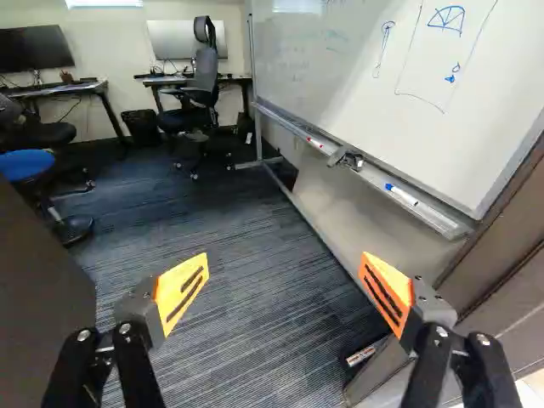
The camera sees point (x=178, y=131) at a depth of 1785mm.
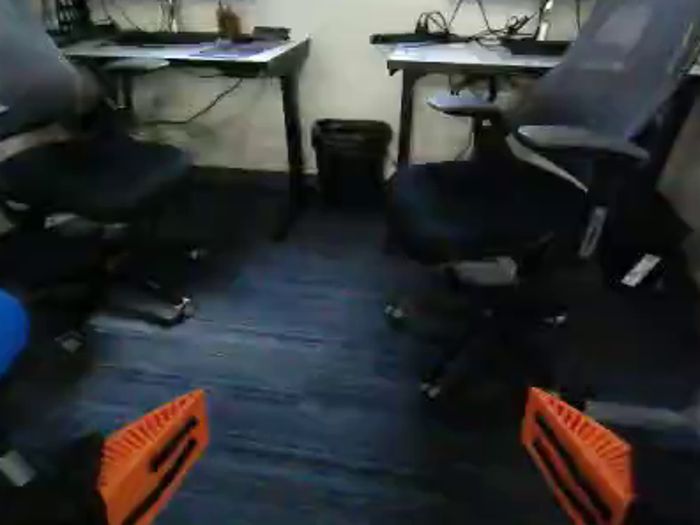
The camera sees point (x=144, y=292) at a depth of 1637mm.
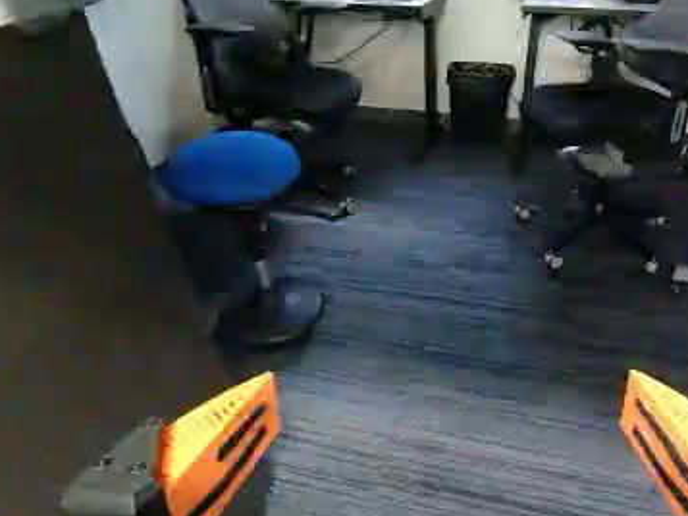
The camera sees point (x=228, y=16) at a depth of 1860mm.
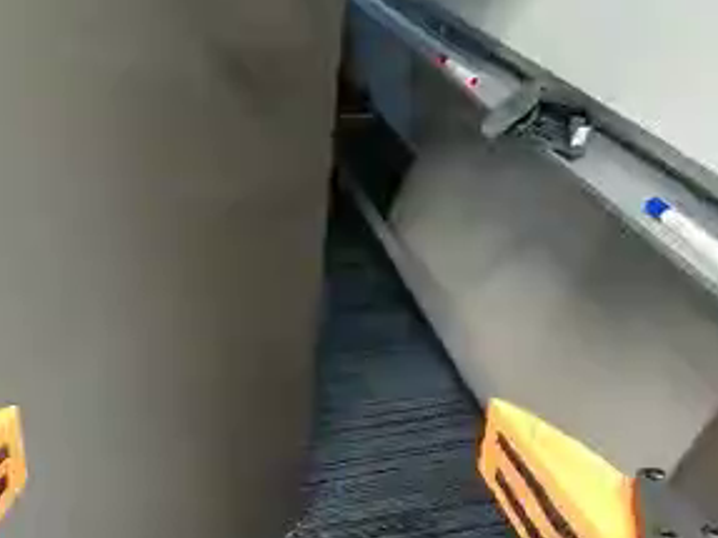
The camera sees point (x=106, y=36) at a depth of 374mm.
